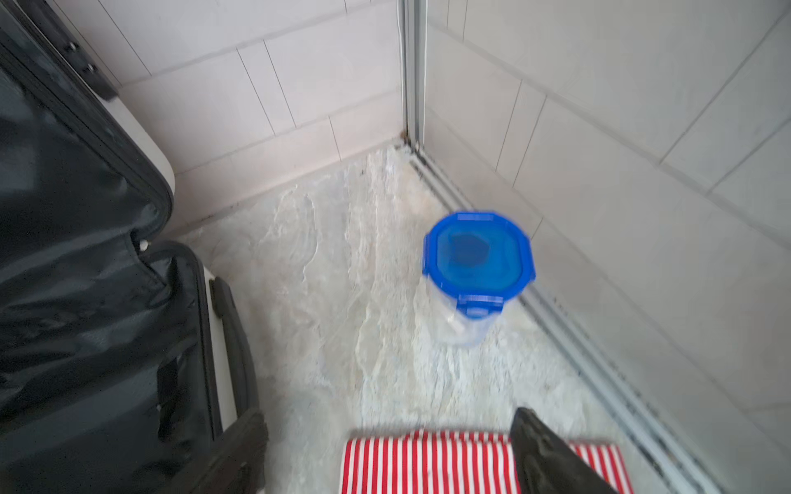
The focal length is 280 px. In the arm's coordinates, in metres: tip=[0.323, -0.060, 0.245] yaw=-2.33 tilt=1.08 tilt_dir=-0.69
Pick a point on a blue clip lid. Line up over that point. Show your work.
Blue clip lid: at (478, 260)
Where the gripper would land: (409, 458)
Gap right in the image ≈ 0.075 m
Gap up in the image ≈ 0.127 m
Image right, in the arm's axes = (cos(yaw), sin(yaw)) = (cos(-2.33), sin(-2.33)) = (-0.688, -0.725)
Image up, in the arm's axes = (-sin(yaw), cos(yaw)) = (0.725, -0.688)
Move = gap right × image right + gap up × image up = 0.075 × (-0.688, -0.725) + 0.127 × (0.725, -0.688) = (0.040, -0.142) m
New position = tip + move = (0.323, -0.060) + (0.040, -0.142) = (0.363, -0.202) m
Distance to move = √(0.040² + (-0.142)²) = 0.148 m
Lined up to begin with (within 0.02 m)? 0.148 ≥ 0.02, so no
